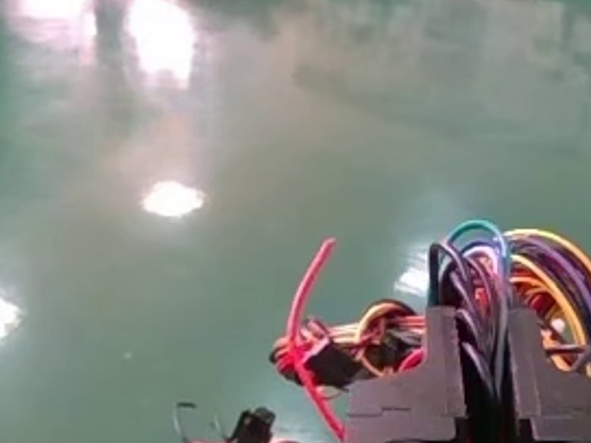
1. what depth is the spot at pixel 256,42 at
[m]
2.817 m
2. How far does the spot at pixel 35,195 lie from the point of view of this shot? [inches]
81.7 in
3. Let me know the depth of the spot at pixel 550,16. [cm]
311.0 cm
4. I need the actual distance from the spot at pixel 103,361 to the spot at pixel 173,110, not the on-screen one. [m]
0.953 m
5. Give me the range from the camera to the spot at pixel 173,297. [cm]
177.3 cm
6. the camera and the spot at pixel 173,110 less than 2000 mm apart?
No
